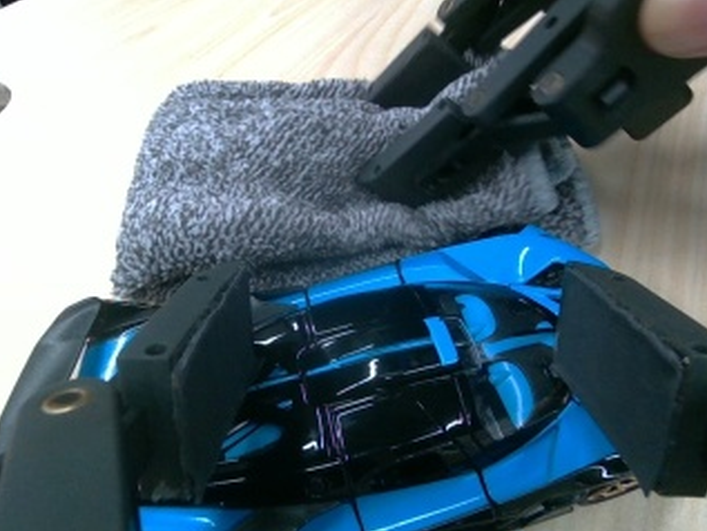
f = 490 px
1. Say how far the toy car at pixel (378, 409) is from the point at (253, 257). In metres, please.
About 0.053 m apart.
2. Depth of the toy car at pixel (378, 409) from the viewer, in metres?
About 0.086 m.
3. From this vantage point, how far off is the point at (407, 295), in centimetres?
10.4 cm or so.
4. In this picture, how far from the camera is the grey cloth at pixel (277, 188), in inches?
Roughly 5.5 in from the viewpoint.
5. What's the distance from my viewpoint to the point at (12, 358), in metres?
0.145 m.
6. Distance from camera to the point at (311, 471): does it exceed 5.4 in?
No.
